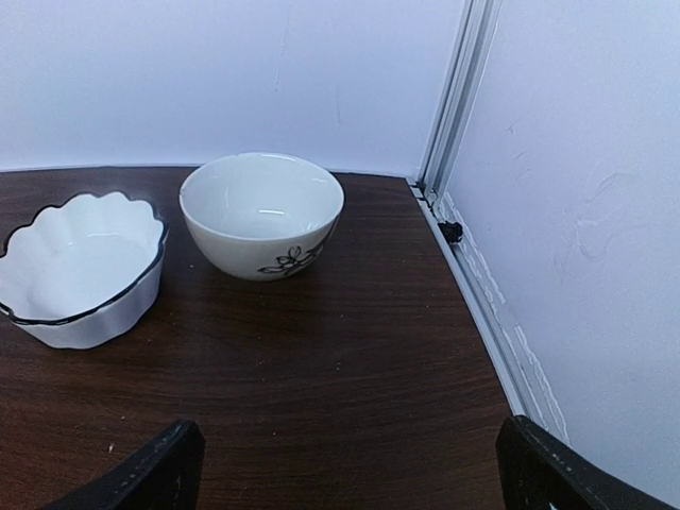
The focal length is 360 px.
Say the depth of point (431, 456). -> Approximately 18.3 cm.
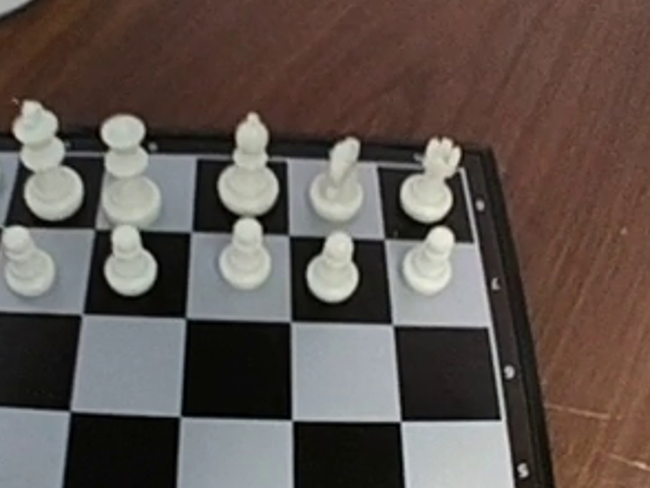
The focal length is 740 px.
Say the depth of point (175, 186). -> Approximately 24.6 cm.
